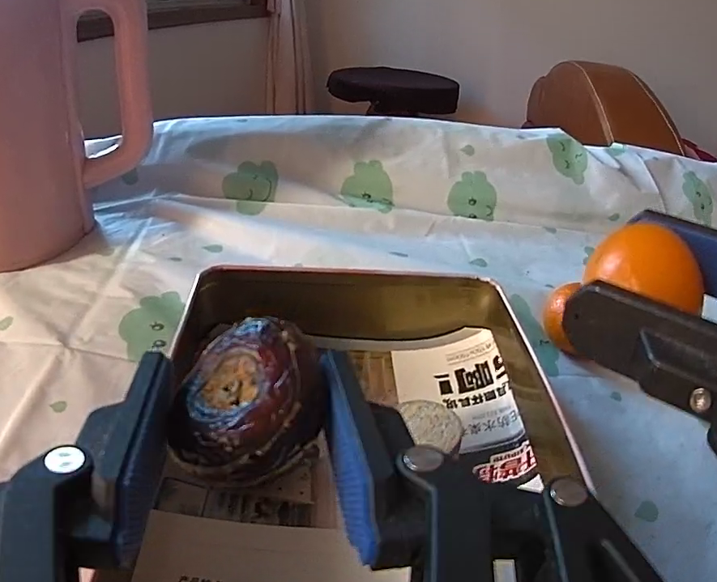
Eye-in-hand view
Of the spot at <308, 108> and the spot at <219, 316>, which is a longer way from the camera? Answer: spot at <308, 108>
Of the spot at <292, 6> and the spot at <189, 204>, which is a longer way from the camera? Answer: spot at <292, 6>
Of the spot at <512, 376> and the spot at <150, 538>, which is a longer way from the camera? Answer: spot at <512, 376>
Compute the depth of the spot at <356, 156> in camera coordinates. Give it in millimetres. A rough figure will do. Leave out the unit. Answer: 407
